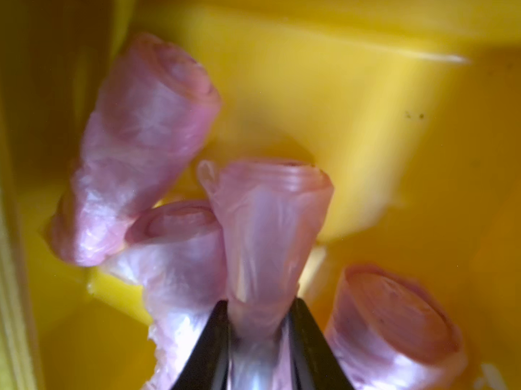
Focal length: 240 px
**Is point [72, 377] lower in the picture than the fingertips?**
Yes

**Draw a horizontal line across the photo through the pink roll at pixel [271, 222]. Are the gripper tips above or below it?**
Below

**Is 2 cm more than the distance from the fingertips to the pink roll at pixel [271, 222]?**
No

